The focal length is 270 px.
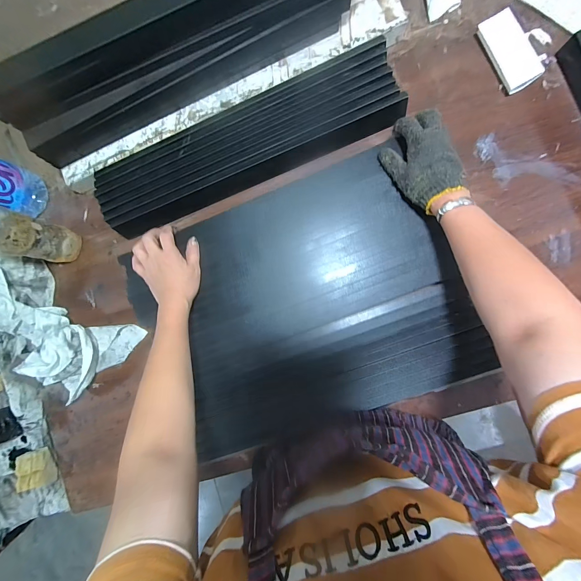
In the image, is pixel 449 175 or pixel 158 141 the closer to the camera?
pixel 449 175

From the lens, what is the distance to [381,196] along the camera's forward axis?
0.45m

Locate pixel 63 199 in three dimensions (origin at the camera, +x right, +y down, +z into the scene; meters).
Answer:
(-0.463, -0.187, 0.557)

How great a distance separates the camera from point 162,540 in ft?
0.71

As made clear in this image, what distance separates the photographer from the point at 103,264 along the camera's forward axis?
1.820 ft

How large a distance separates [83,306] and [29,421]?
0.27m

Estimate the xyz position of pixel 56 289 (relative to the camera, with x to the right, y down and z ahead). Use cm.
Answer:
(-48.6, -0.3, 56.7)

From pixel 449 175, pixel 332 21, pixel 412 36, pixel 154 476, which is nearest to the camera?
pixel 154 476

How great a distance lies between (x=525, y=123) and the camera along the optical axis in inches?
18.61

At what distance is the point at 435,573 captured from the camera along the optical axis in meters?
0.17

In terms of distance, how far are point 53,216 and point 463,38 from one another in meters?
0.85

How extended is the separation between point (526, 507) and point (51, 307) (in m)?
0.76

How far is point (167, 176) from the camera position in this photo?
0.49 m

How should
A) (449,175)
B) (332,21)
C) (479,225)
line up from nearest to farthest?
(479,225) → (449,175) → (332,21)

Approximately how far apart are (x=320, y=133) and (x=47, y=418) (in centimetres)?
78.5

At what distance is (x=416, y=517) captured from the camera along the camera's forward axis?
194 millimetres

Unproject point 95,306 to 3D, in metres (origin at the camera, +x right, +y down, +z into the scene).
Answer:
(-0.397, 0.032, 0.555)

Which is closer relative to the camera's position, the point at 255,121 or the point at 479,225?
the point at 479,225

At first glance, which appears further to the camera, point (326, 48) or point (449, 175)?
point (326, 48)

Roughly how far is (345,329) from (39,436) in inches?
26.65

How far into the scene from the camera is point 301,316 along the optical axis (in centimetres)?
46.6

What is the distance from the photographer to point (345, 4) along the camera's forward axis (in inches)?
16.66

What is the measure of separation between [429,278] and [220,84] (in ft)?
1.61
